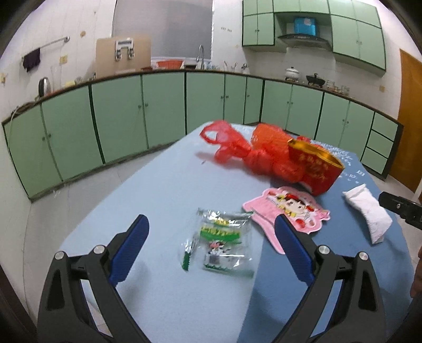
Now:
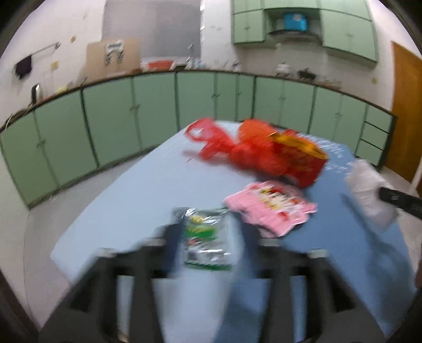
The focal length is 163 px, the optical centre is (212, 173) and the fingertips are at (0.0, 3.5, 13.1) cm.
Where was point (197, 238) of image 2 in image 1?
[220, 242]
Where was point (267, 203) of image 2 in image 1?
[284, 209]
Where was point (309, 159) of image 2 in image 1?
[325, 167]
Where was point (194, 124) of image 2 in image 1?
[209, 126]
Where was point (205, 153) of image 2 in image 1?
[220, 156]
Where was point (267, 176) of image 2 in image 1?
[282, 183]
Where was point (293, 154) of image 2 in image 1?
[309, 161]
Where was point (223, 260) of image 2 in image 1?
[245, 265]
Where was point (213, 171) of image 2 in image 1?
[228, 175]
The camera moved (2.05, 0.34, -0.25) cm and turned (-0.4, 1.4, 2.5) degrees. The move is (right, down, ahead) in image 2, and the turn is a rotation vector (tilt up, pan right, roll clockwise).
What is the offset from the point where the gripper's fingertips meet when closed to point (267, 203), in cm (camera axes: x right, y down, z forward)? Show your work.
Match in image 1: (284, 209)
Lens distortion: too large to triangulate
Estimated depth ≈ 20.3 cm
Right of the camera ≈ 7.1 cm
Down from the camera ≈ 3.9 cm
Offset = (right, down, depth) - fingertips = (7.1, 3.9, 20.3) - (0.0, 3.5, 13.1) = (7.1, 0.4, 7.2) cm
Between the fingers? no
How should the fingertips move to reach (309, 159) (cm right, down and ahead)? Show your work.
Match in image 1: (325, 167)
Lens distortion: too large to triangulate
Estimated depth ≈ 19.5 cm
Right of the camera ≈ 13.3 cm
Down from the camera ≈ -1.9 cm
Offset = (right, down, depth) - fingertips = (13.3, -1.9, 19.5) - (0.0, 3.5, 13.1) = (13.3, -5.4, 6.4) cm
Between the fingers? no
